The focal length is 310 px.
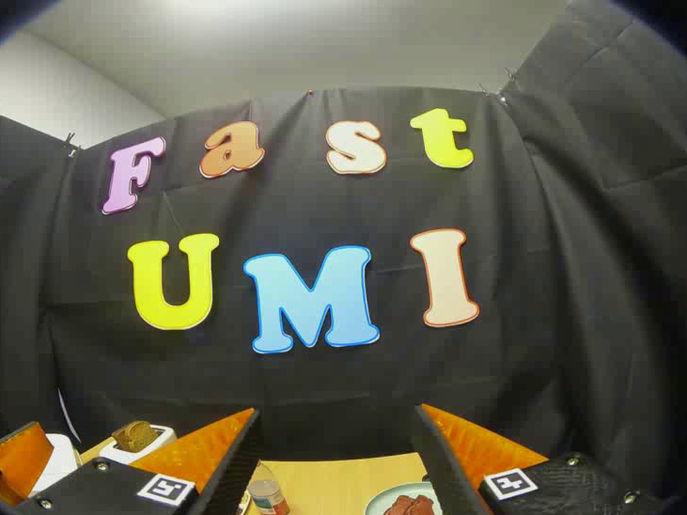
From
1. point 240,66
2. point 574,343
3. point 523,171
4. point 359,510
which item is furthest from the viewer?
point 240,66

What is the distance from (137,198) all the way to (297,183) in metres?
0.58

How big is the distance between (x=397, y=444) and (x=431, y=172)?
0.94 meters

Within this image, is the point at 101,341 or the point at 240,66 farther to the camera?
the point at 240,66

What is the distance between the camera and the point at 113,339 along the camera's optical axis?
75.5 centimetres

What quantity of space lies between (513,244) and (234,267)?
841 millimetres

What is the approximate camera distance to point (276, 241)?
2.812 ft

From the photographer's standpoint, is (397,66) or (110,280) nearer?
(110,280)

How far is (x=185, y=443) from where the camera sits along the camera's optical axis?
9.0 cm

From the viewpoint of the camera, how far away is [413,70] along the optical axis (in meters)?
1.85

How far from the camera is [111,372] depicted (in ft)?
2.37

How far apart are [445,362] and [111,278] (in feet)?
3.60

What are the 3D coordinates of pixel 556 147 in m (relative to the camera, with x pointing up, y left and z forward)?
(0.451, -0.729, 0.785)

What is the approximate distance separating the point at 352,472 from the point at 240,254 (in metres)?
0.74

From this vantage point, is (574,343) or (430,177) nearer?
(574,343)

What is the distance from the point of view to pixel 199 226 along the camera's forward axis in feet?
2.86

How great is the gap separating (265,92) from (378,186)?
197.4 centimetres

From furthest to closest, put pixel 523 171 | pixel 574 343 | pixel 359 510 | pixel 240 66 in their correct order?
pixel 240 66 > pixel 523 171 > pixel 574 343 > pixel 359 510

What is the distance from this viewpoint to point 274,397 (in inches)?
29.09

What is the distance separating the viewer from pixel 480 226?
0.86 metres

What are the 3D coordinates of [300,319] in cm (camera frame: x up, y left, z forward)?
(-18.8, 11.7, 79.7)

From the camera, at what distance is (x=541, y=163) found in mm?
869

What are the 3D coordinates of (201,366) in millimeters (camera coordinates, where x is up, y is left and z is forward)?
(-351, 414, 760)
